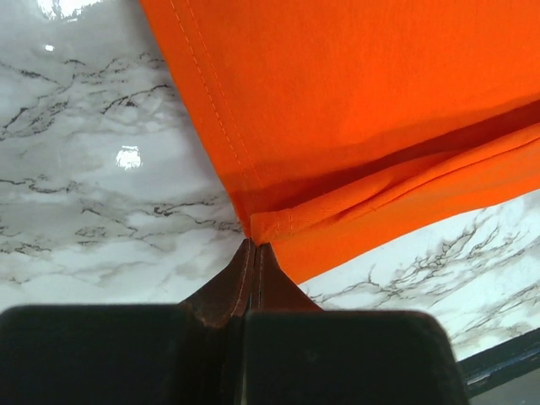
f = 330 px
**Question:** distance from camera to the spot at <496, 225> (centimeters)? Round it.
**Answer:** It's 27 cm away.

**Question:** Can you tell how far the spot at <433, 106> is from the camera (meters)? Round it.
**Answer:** 0.18 m.

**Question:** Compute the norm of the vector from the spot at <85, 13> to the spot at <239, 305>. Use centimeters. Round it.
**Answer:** That's roughly 12 cm.

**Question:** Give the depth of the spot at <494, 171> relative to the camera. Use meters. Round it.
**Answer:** The camera is 0.21 m from the spot at <494, 171>.

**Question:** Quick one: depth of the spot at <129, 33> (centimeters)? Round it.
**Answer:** Roughly 13 cm from the viewpoint.

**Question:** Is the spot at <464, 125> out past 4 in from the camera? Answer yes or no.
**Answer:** yes

